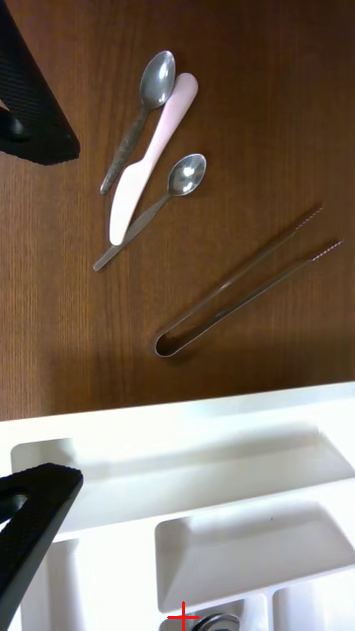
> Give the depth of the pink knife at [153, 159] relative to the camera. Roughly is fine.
Approximately 290mm.
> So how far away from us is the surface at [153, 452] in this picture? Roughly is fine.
Approximately 301mm.
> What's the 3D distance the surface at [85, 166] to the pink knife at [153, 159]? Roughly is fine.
Approximately 61mm.
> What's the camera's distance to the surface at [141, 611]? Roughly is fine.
Approximately 261mm.
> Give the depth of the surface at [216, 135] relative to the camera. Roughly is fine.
Approximately 306mm.
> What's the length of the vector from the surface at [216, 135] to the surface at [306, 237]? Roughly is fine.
Approximately 135mm.
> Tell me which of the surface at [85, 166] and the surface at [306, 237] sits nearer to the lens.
The surface at [85, 166].
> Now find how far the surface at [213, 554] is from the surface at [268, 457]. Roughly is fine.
Approximately 105mm.
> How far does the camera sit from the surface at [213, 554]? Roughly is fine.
Approximately 304mm.
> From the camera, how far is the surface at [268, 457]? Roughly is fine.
Approximately 319mm.
